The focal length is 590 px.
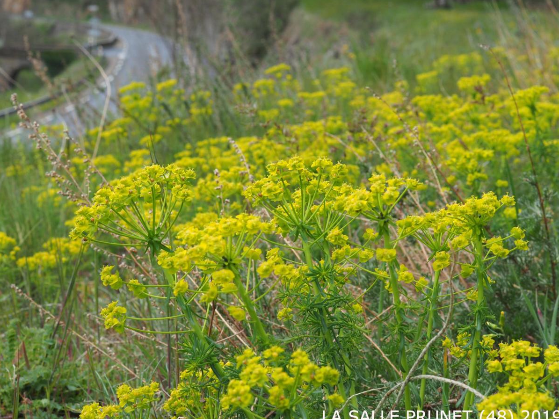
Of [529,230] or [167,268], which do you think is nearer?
[167,268]

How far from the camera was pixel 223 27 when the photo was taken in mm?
14888

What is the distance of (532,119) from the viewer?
10.9 ft

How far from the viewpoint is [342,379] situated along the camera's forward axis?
1546 millimetres

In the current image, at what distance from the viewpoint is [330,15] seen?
20.2 m

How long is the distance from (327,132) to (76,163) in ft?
7.47

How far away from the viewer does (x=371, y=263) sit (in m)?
2.64

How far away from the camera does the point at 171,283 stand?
4.77 ft

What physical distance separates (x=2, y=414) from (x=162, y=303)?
79 centimetres

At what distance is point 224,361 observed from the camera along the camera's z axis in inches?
78.3

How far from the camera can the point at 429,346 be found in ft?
4.58

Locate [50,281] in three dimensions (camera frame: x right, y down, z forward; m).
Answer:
(-1.35, 0.43, 3.50)

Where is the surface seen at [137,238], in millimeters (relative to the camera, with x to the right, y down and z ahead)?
(-360, 75, 1502)

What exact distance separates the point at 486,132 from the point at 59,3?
225ft

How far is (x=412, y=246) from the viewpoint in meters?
2.64

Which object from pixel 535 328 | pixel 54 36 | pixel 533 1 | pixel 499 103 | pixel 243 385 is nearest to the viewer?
pixel 243 385

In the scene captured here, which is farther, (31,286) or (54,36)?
(54,36)

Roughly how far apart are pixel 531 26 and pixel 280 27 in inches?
468

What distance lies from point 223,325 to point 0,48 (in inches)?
1457

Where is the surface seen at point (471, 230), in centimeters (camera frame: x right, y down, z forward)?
(50, 6, 153)

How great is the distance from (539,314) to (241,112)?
6.33 ft

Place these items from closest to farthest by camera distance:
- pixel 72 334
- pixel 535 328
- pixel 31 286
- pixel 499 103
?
pixel 535 328 → pixel 72 334 → pixel 31 286 → pixel 499 103

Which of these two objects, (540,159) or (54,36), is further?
(54,36)
